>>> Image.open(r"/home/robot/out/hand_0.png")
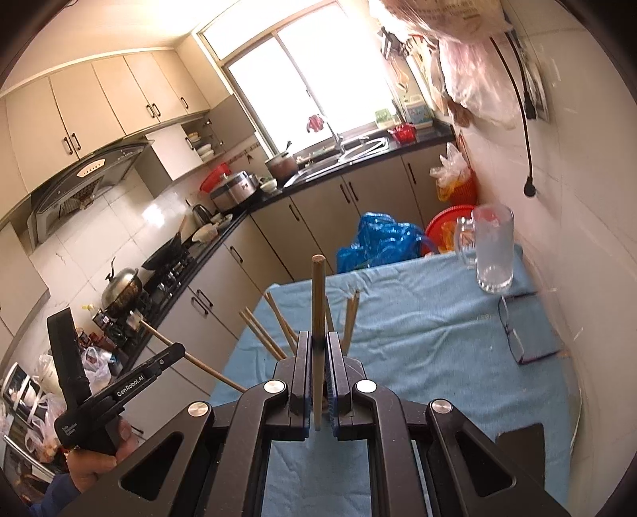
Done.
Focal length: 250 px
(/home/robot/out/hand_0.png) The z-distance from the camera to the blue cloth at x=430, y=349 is 36.8 centimetres.
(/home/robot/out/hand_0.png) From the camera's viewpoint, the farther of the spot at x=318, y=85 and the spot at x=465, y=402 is the spot at x=318, y=85.
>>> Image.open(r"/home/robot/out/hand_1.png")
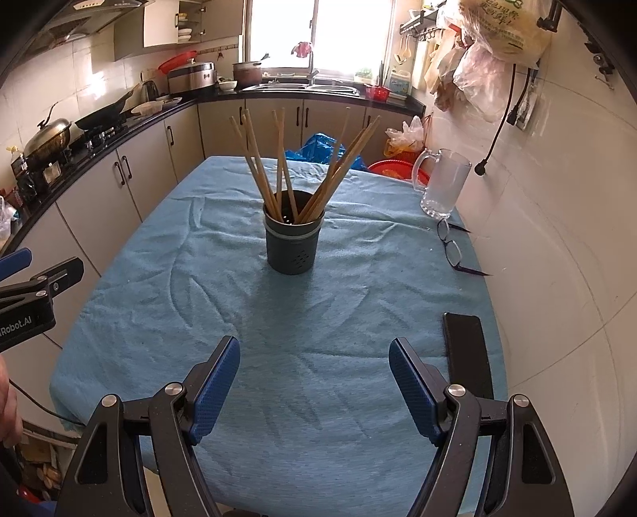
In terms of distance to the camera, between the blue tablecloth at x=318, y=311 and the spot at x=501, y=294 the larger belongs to the spot at x=501, y=294.
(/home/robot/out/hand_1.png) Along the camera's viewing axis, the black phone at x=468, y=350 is 29.4 centimetres out.
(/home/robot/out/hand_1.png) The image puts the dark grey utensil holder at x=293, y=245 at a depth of 31.6 centimetres.
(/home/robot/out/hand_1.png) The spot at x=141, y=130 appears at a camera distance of 82.5 centimetres.
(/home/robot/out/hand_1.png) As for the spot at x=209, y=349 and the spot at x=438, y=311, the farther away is the spot at x=438, y=311.
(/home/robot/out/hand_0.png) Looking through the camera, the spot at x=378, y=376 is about 38.1 centimetres away.
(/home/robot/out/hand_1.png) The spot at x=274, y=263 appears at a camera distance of 35.7 centimetres.
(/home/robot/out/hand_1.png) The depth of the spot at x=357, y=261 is 39.4 centimetres.
